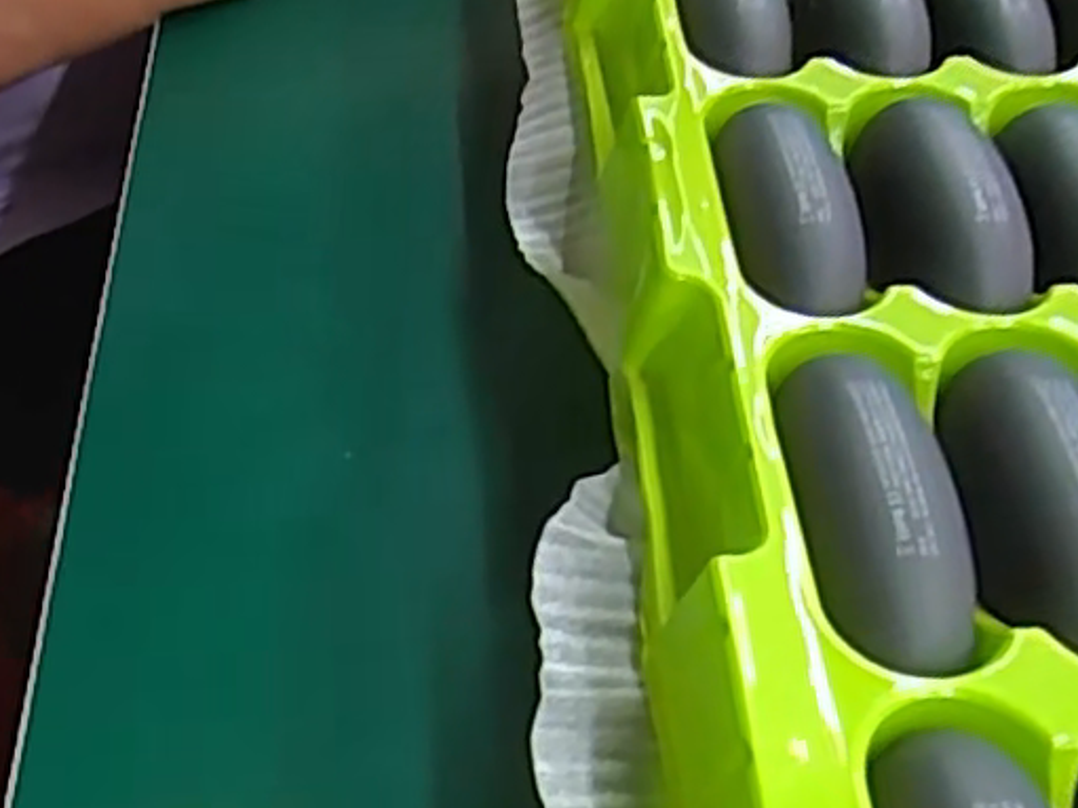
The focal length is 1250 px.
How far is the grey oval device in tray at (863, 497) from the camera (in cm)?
20.2
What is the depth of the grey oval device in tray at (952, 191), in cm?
24.6
